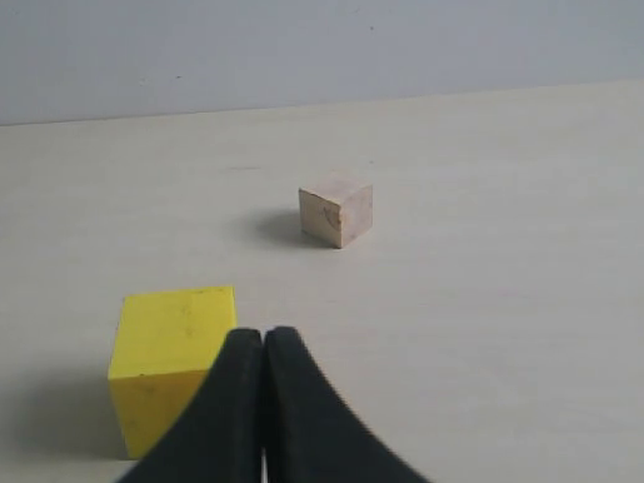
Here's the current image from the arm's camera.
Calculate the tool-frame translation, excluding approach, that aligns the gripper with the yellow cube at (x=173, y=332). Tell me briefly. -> Go 4.1 cm to the left and 9.6 cm down.
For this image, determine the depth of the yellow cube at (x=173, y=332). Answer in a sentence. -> The scene depth at the yellow cube at (x=173, y=332) is 31.0 cm.
